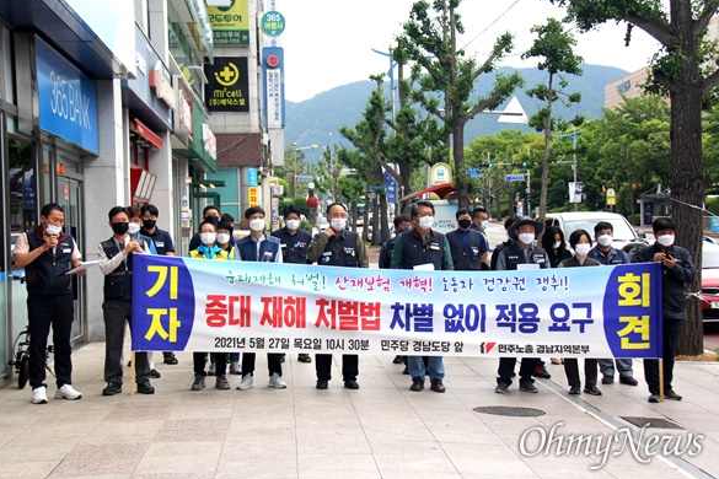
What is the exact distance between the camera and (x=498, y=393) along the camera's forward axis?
9.02m

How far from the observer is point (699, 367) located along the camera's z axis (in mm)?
11096

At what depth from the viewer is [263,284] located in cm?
858

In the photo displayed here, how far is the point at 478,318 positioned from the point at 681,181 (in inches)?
187

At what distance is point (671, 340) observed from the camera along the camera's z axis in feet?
29.0

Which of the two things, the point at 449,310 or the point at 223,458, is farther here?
the point at 449,310

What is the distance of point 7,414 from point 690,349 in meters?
8.93

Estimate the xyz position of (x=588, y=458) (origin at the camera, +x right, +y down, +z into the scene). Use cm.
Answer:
(182, 175, 655)

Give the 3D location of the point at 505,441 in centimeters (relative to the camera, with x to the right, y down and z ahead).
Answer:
(122, 169, 687)

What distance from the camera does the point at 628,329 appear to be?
28.7 ft

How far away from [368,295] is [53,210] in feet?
10.7

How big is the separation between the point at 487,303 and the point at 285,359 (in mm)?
3566

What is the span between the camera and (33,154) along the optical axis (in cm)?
996

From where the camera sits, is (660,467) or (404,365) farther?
(404,365)

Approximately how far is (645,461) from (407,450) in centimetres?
191

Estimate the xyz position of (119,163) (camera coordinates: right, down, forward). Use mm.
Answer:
(-3900, -1230, 13343)

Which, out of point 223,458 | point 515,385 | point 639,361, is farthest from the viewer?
point 639,361

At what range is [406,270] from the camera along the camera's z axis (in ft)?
28.7

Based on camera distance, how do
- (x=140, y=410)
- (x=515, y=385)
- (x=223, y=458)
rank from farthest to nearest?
(x=515, y=385), (x=140, y=410), (x=223, y=458)

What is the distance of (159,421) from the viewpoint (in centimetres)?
723

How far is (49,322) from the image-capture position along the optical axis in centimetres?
815

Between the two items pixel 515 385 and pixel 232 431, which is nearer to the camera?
pixel 232 431

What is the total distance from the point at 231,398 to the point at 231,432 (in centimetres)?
151
